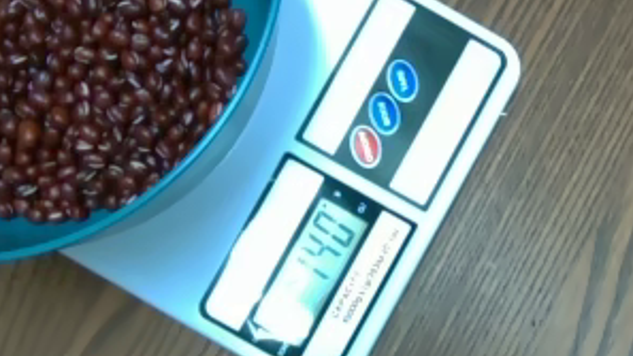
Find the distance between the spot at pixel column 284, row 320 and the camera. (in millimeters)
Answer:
Roughly 249 millimeters from the viewpoint.
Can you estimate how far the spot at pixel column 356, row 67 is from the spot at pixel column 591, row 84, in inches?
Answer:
Just about 3.7 inches.
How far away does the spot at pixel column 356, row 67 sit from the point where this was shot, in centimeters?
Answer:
Depth: 26.4 centimeters.
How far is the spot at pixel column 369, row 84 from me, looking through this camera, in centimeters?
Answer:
Maybe 26.3 centimeters.
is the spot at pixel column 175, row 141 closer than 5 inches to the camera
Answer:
nope
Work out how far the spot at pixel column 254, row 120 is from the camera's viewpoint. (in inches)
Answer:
The spot at pixel column 254, row 120 sits about 10.3 inches away.
